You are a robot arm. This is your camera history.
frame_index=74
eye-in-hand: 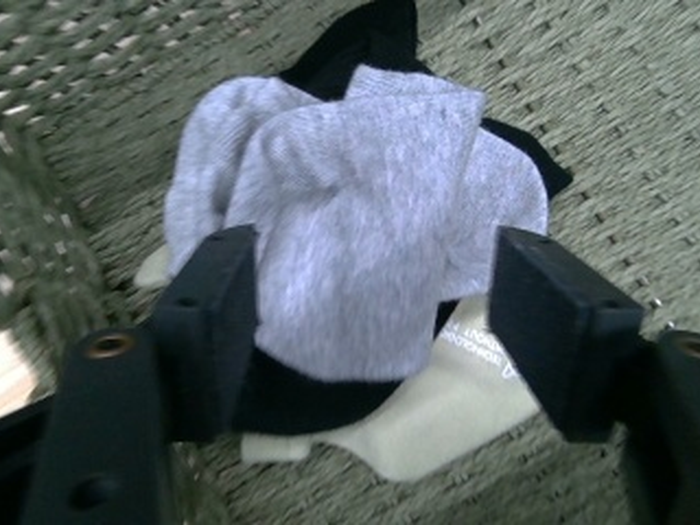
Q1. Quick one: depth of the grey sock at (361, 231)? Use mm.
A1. around 139 millimetres

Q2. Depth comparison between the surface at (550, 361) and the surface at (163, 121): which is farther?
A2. the surface at (163, 121)

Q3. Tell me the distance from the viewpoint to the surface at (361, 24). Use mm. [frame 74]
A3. around 183 millimetres

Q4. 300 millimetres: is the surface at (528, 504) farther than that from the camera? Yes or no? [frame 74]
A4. no

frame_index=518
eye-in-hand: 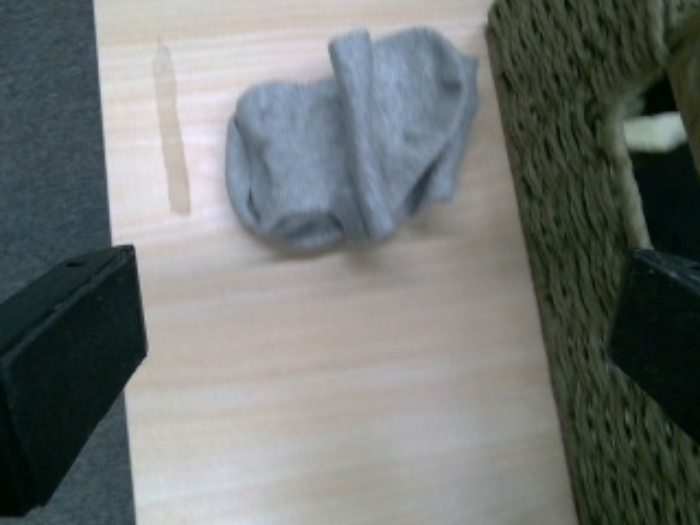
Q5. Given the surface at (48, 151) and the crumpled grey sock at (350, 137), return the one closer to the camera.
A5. the crumpled grey sock at (350, 137)

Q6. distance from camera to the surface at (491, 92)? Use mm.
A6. around 237 millimetres

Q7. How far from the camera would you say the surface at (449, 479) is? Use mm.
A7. around 205 millimetres

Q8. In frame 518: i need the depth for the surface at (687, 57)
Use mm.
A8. around 123 millimetres

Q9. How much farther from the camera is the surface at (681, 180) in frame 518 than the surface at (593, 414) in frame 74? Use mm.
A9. 115 millimetres

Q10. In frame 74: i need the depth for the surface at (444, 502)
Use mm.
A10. around 182 millimetres

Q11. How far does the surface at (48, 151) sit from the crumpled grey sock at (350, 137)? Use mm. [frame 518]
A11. around 893 millimetres

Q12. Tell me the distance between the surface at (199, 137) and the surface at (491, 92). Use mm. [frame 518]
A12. around 144 millimetres

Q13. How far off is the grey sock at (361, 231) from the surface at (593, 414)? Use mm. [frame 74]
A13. around 79 millimetres

